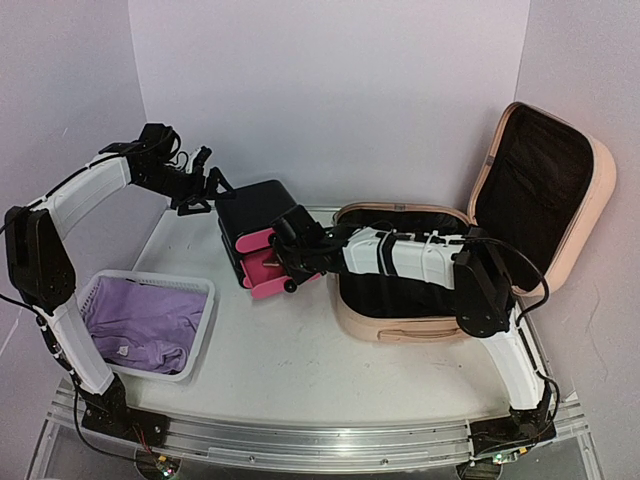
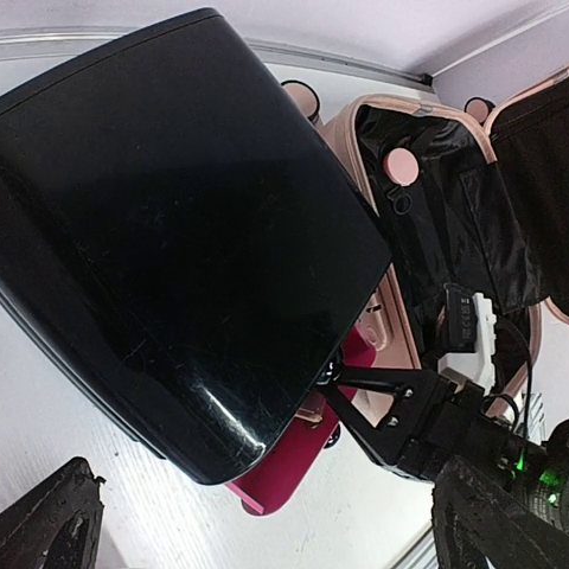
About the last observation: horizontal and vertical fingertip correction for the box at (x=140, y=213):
left 2 inches, then up 2 inches
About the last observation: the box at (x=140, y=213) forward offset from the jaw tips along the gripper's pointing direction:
4 inches
